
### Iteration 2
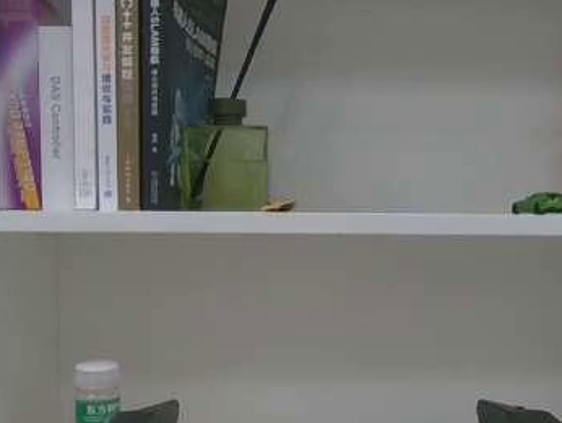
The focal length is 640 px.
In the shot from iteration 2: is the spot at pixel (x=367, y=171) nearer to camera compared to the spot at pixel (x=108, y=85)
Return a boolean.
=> false
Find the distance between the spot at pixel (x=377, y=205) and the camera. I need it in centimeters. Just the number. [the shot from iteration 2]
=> 79.6

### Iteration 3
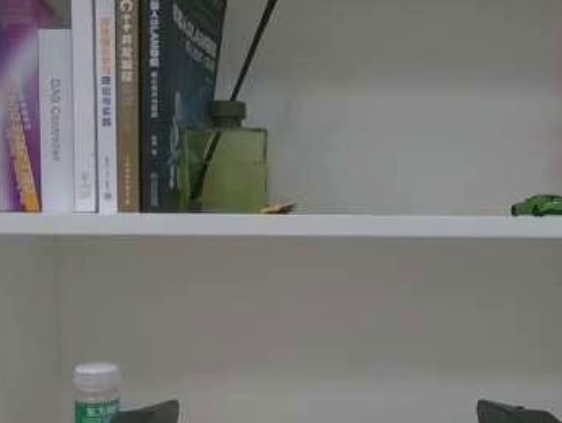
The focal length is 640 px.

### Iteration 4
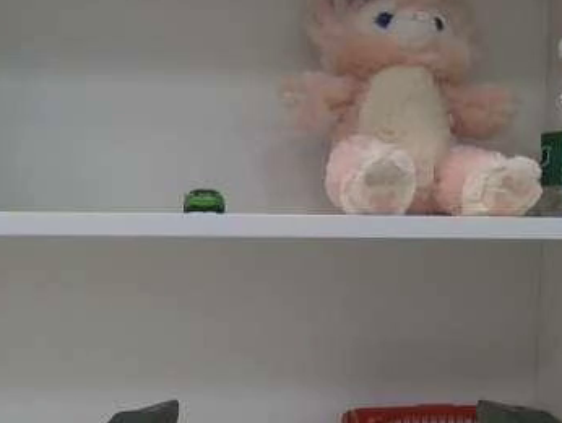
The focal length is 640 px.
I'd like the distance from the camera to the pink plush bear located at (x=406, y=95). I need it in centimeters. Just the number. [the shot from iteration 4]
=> 64.6

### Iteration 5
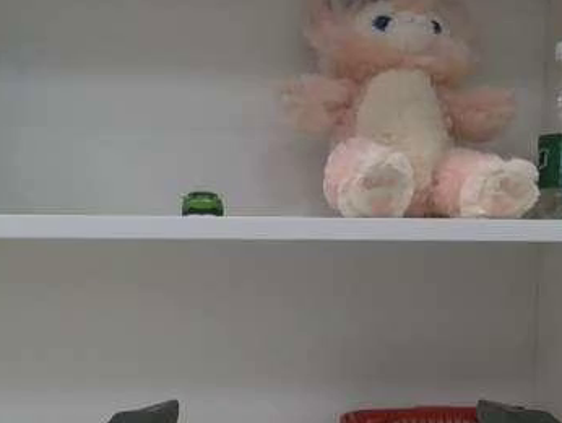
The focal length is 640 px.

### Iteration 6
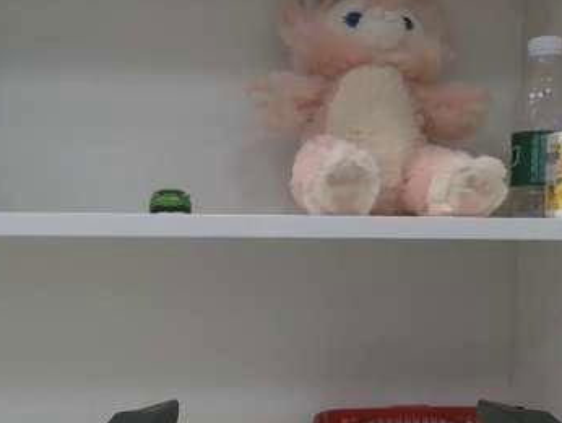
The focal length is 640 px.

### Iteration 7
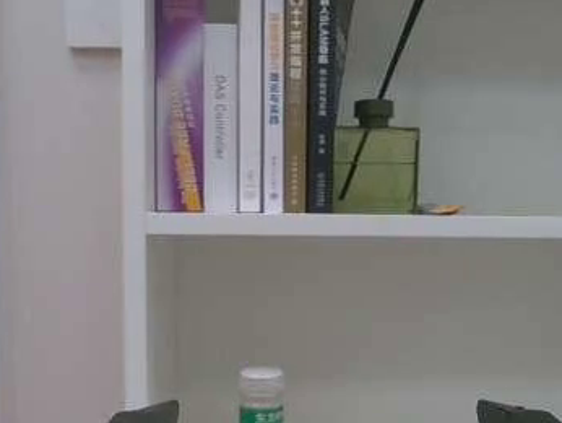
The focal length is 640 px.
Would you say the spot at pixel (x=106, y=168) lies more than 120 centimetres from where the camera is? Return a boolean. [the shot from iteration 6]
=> false
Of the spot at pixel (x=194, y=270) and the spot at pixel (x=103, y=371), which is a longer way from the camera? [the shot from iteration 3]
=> spot at pixel (x=194, y=270)
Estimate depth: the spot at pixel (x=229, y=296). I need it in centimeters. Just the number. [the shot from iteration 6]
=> 75.2
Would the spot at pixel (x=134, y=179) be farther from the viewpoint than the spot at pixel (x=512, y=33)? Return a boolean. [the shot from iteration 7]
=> false
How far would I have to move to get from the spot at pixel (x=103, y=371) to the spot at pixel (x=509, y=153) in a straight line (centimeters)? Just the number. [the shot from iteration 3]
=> 54.7
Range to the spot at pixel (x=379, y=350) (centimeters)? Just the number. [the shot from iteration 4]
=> 76.2
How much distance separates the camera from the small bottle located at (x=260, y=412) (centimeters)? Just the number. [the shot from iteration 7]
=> 55.1
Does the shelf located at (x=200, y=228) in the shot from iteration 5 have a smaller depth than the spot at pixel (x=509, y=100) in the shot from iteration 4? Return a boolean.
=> true
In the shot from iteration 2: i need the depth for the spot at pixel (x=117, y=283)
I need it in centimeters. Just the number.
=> 78.2
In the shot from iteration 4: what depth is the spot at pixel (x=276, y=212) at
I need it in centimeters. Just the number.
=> 75.6
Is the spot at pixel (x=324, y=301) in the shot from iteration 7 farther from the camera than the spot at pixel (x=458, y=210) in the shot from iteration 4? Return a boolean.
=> true
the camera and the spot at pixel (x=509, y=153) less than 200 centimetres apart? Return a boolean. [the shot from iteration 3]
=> true
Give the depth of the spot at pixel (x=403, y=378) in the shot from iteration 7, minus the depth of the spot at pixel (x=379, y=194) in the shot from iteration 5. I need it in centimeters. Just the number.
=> 22.1
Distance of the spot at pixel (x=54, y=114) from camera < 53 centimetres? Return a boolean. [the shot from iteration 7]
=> false
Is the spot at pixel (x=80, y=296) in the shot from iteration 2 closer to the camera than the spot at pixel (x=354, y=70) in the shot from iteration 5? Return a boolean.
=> false
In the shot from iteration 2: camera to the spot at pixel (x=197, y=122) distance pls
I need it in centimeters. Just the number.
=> 70.7
